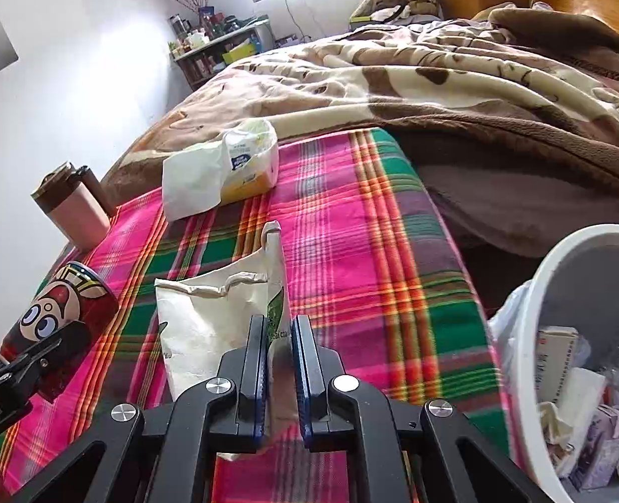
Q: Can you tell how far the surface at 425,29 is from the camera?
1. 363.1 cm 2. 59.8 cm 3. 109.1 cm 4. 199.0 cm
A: 3
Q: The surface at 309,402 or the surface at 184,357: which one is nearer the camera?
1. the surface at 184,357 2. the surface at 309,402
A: 2
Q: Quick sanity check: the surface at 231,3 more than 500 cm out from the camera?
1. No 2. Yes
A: 1
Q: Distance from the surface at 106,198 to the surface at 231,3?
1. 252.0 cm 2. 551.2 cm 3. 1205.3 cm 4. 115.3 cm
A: 1
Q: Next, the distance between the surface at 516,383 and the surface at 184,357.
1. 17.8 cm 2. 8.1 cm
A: 1
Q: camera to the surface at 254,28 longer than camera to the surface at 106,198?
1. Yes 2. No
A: 1
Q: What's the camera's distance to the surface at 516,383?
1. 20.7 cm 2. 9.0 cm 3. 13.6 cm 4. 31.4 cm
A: 3
